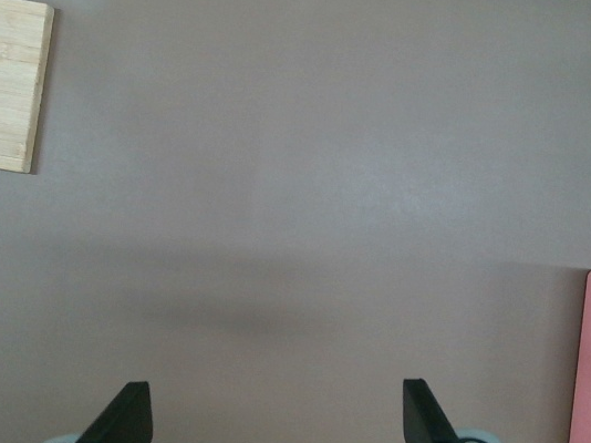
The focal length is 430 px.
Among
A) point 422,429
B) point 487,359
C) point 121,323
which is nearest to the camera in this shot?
point 422,429

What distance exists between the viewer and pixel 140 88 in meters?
0.615

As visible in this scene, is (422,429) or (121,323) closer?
(422,429)

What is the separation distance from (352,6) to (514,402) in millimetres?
593

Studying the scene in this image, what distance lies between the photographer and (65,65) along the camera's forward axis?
2.041 feet

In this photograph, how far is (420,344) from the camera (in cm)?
58.7

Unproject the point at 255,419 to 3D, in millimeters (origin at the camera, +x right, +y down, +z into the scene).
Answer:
(-57, 281, 604)

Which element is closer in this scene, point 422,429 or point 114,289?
point 422,429

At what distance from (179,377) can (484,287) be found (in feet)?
1.466

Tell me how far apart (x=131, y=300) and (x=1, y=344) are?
0.678 ft

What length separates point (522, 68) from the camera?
575 millimetres

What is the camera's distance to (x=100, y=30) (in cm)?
61.8

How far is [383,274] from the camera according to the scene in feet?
1.938

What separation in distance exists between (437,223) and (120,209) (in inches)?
17.63

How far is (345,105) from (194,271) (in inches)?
12.40

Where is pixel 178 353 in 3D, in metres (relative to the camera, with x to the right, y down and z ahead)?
(-0.166, 0.189, 0.612)

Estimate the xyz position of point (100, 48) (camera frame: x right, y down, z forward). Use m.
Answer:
(-0.278, -0.247, 0.618)

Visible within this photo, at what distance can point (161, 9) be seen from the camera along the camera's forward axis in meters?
0.612

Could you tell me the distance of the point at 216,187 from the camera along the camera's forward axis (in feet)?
1.992

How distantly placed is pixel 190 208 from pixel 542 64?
0.524 metres

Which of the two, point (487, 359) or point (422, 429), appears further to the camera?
point (487, 359)

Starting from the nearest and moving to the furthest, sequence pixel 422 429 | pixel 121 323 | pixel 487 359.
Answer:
1. pixel 422 429
2. pixel 487 359
3. pixel 121 323

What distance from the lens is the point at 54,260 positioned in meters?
0.624
